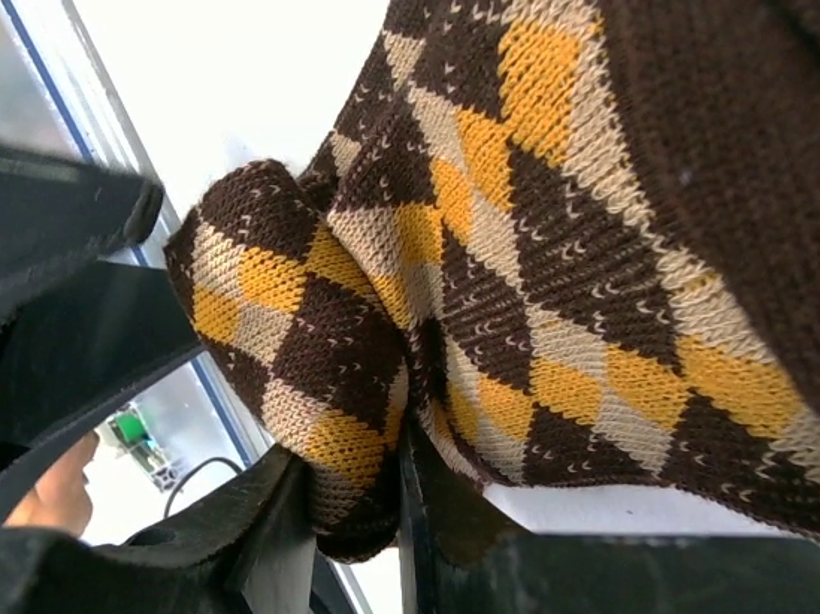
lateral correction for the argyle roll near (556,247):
Right
